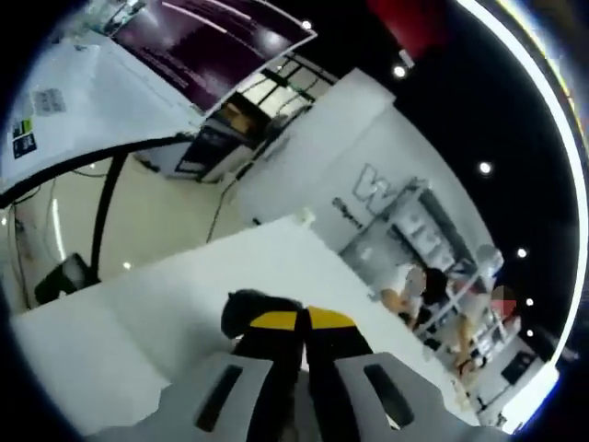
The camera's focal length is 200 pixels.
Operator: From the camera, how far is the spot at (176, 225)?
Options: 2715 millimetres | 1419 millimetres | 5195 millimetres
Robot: 1419 millimetres
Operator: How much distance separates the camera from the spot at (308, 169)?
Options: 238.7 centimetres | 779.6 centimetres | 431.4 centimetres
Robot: 238.7 centimetres
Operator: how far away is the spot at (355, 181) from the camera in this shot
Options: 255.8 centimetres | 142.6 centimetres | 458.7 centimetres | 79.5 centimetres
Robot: 255.8 centimetres
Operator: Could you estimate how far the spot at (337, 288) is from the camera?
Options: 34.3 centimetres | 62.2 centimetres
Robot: 62.2 centimetres
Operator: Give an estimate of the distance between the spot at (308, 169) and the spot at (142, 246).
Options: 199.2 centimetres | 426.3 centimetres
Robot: 199.2 centimetres
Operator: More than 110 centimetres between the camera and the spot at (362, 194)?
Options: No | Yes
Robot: Yes
